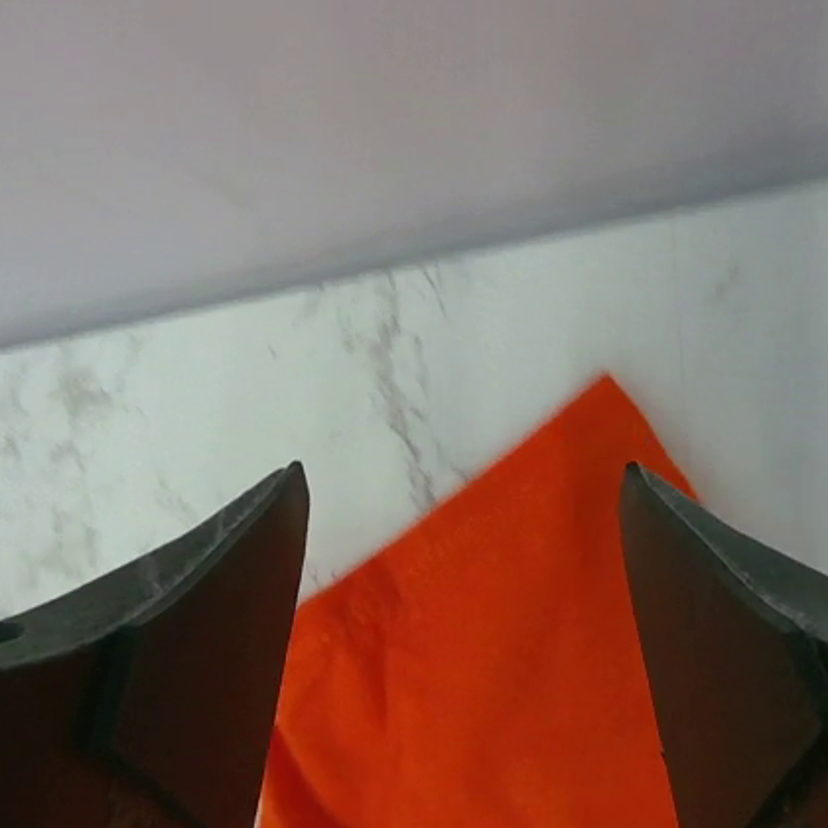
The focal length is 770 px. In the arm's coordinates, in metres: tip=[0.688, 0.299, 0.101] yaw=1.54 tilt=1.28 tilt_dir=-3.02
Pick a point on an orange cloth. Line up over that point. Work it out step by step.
Orange cloth: pixel (464, 708)
Going straight down, the gripper lands at: (585, 546)
Offset right in the image: about -0.037 m
Offset up in the image: about -0.041 m
Image right, in the arm's axes = (cos(yaw), sin(yaw)) = (cos(1.54), sin(1.54)) = (0.031, 1.000)
Image up, in the arm's axes = (-sin(yaw), cos(yaw)) = (-1.000, 0.031)
Move = offset right * image right + offset up * image up = -0.037 * (0.031, 1.000) + (-0.041) * (-1.000, 0.031) = (0.040, -0.038) m
New position = tip + move = (0.688, 0.299) + (0.040, -0.038) = (0.728, 0.261) m
Distance to move = sqrt(0.040^2 + (-0.038)^2) = 0.055 m
Lined up before moving (within 0.02 m)? 0.055 >= 0.02, so no
